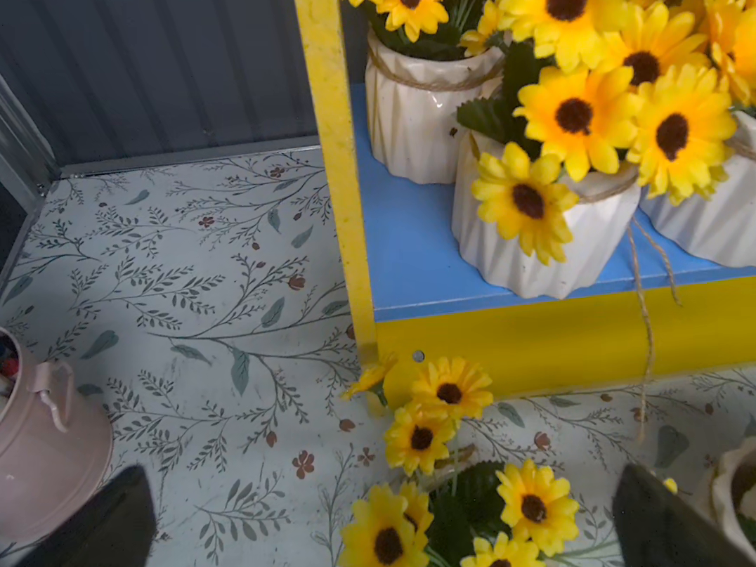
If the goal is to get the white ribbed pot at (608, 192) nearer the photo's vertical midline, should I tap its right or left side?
right
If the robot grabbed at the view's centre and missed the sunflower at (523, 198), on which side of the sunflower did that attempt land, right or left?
left
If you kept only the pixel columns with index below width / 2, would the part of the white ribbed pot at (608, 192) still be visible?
no
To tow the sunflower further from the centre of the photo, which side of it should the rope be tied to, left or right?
right
